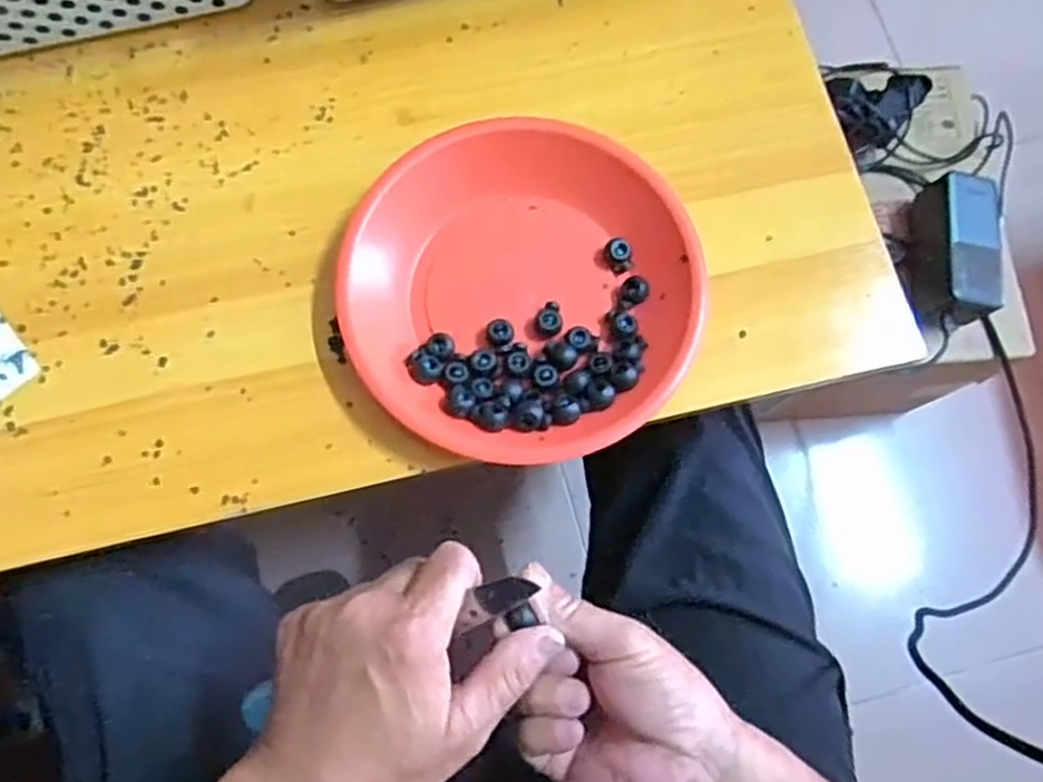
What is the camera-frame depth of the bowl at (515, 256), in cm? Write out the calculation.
Edges: (333, 290), (708, 290)
Physical size across the view ≈ 20.7 cm
Size in pixels = 708 − 333 = 375 px
Focal length ≈ 800 px
Distance from the camera = focal length × physical size ÷ size in pixels = 800 × 20.7 ÷ 375 = 44.2 cm
